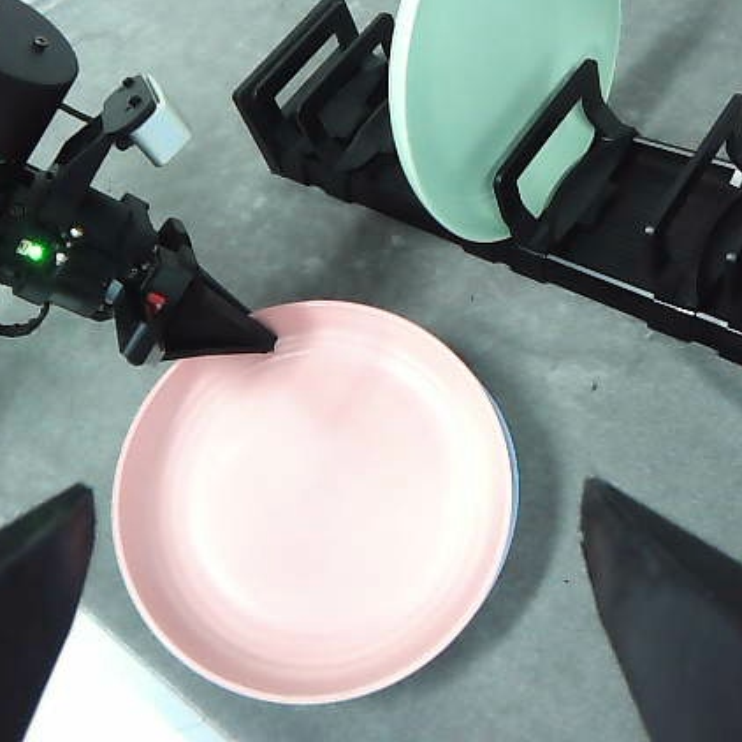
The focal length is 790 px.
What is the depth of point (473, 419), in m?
0.431
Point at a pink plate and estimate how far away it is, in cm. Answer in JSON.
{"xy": [313, 496], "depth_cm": 44.5}
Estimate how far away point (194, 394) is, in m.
0.475
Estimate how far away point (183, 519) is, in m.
0.449
